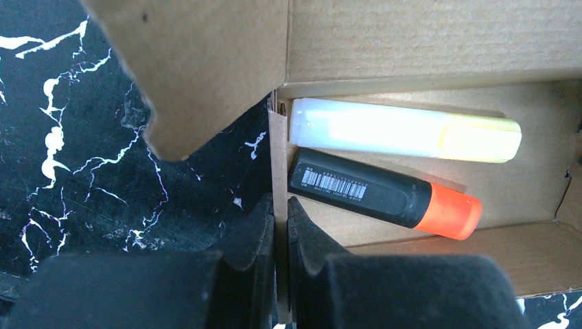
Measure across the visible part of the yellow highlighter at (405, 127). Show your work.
Physical span ≈ 2.3 cm
Edge pixels: (403, 154), (407, 108)
Span in the image = sqrt((407 - 403)^2 + (154 - 108)^2) = 46 px
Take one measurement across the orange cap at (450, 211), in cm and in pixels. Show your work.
Physical span ≈ 2.5 cm
Edge pixels: (442, 235), (457, 192)
Span in the image = sqrt((457 - 442)^2 + (235 - 192)^2) = 46 px
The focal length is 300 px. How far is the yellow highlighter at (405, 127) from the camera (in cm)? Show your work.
Depth = focal length * physical span / span in the image = 300 * 2.3 / 46 = 15.0 cm
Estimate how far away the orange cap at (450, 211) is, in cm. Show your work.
Depth = focal length * physical span / span in the image = 300 * 2.5 / 46 = 16.3 cm
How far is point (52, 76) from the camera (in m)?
0.139
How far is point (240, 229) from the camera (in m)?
0.099
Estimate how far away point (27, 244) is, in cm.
16.5
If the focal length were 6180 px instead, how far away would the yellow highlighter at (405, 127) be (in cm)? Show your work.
Depth = focal length * physical span / span in the image = 6180 * 2.3 / 46 = 309.0 cm
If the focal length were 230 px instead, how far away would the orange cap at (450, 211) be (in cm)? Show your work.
Depth = focal length * physical span / span in the image = 230 * 2.5 / 46 = 12.5 cm
